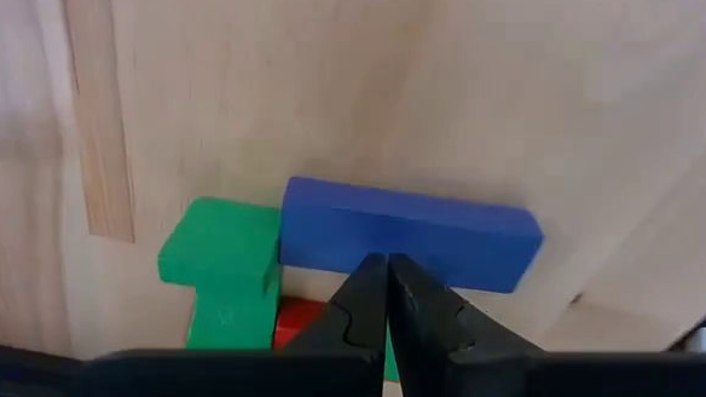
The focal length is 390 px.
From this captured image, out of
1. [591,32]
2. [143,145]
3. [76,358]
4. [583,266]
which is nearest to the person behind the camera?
[591,32]

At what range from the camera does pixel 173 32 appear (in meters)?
0.105

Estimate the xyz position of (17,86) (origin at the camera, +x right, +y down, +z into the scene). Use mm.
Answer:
(-99, -33, 115)

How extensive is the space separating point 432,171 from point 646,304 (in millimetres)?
112

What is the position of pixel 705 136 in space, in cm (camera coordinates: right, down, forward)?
(10.5, -1.9, 11.6)

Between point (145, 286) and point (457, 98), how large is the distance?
0.142 metres

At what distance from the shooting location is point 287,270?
0.151 m

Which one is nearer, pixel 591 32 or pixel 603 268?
pixel 591 32

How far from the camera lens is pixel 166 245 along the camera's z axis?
118 millimetres

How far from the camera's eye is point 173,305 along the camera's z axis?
0.167 metres

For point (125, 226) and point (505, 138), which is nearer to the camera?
point (505, 138)

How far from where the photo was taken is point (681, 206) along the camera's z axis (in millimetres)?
130

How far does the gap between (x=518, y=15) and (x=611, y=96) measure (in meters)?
0.037

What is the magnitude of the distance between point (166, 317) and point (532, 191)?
159mm

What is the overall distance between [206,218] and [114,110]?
42 millimetres

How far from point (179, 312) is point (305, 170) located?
9.5 cm

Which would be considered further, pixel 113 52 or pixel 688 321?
pixel 688 321

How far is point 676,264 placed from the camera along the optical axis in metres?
0.145

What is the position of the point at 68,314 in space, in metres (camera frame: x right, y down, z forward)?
(-0.128, 0.052, 0.173)

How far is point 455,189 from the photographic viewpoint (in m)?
0.130

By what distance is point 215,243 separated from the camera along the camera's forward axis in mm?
121

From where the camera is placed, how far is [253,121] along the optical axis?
0.390ft

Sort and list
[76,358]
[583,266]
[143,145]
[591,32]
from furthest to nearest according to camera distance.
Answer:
1. [76,358]
2. [583,266]
3. [143,145]
4. [591,32]
